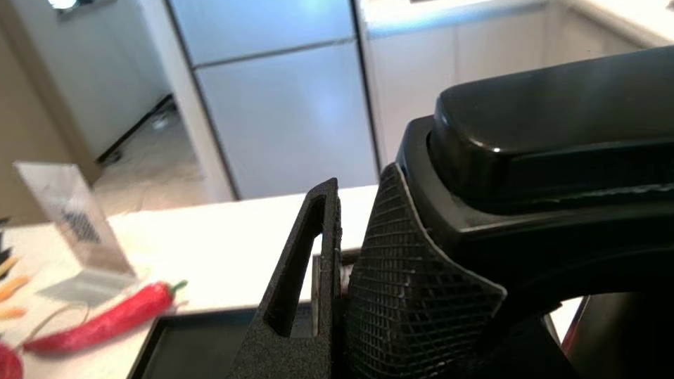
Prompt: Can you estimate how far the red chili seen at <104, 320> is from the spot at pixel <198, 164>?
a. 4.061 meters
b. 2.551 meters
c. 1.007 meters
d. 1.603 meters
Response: b

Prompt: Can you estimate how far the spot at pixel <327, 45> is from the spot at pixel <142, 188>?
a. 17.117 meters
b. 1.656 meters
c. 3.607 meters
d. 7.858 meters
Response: b

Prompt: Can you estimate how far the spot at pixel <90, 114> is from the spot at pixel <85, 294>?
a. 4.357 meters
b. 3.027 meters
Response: b

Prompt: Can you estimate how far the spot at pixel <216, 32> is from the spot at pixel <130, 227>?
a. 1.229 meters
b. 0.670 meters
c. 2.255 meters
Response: a

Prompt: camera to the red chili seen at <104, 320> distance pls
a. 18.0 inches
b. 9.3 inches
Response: a

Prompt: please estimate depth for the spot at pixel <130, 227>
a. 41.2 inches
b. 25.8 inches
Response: b

